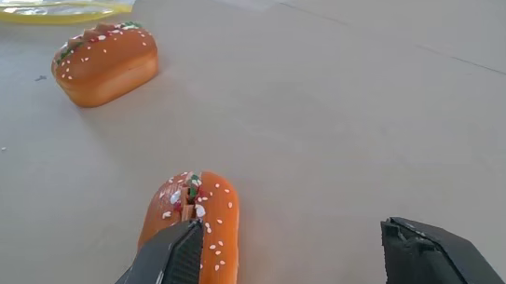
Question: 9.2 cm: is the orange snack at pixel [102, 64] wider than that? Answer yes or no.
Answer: no

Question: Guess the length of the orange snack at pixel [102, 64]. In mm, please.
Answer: 75 mm

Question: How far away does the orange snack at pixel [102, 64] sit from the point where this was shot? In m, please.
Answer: 0.255 m

